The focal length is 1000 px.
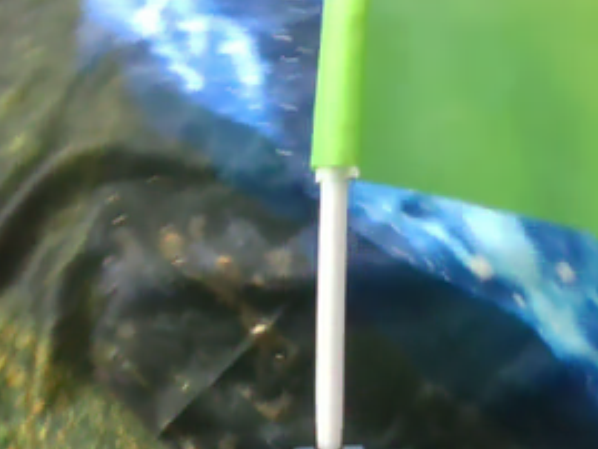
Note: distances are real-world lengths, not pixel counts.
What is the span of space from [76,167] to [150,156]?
53 millimetres

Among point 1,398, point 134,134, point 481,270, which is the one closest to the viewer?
point 481,270

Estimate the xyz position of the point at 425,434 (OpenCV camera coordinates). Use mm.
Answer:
(77, 128, 613)

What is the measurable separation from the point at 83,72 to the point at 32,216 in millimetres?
103

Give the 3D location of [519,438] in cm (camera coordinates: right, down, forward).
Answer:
(13.1, 12.7, 59.6)

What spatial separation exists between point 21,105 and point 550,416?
0.39 metres

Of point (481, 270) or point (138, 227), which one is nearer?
point (481, 270)

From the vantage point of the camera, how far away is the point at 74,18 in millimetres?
652

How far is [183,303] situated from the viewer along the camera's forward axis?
2.141ft

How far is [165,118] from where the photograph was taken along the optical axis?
642mm

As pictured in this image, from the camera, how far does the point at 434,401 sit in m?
0.61

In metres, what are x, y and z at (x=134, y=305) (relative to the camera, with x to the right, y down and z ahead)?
(-0.107, 0.053, 0.663)

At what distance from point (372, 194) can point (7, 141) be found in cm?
25.1

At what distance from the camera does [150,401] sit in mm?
667

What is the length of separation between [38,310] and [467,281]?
0.29m

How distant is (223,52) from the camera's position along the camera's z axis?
625 mm

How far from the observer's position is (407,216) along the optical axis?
601 millimetres

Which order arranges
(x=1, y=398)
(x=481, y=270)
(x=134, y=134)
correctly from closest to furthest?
1. (x=481, y=270)
2. (x=134, y=134)
3. (x=1, y=398)

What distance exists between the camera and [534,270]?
58.2 centimetres

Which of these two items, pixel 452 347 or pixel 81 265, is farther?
pixel 81 265

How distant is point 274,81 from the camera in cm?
61.7

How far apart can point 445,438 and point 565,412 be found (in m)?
0.07

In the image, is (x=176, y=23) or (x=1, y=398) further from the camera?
(x=1, y=398)
